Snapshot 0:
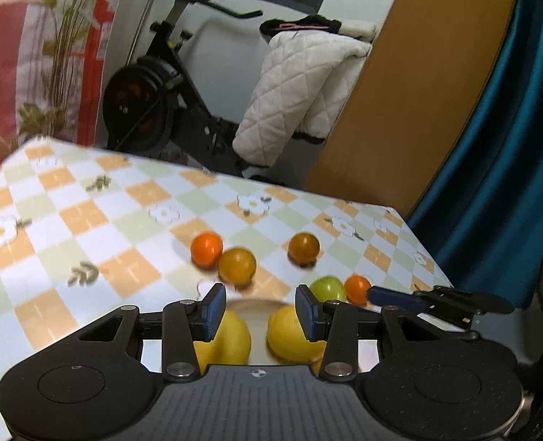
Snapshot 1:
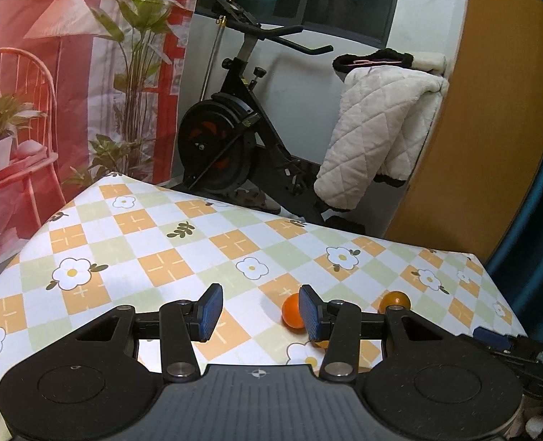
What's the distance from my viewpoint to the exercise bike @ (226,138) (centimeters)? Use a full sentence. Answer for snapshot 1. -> The distance between the camera and the exercise bike @ (226,138) comes out to 116.6 centimetres.
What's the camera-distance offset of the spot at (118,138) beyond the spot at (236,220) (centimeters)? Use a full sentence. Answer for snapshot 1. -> With the spot at (236,220) set to zero depth, the spot at (118,138) sits at 33.3 centimetres.
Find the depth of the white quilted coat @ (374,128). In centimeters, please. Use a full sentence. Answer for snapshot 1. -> The distance between the lens and the white quilted coat @ (374,128) is 71.2 centimetres.
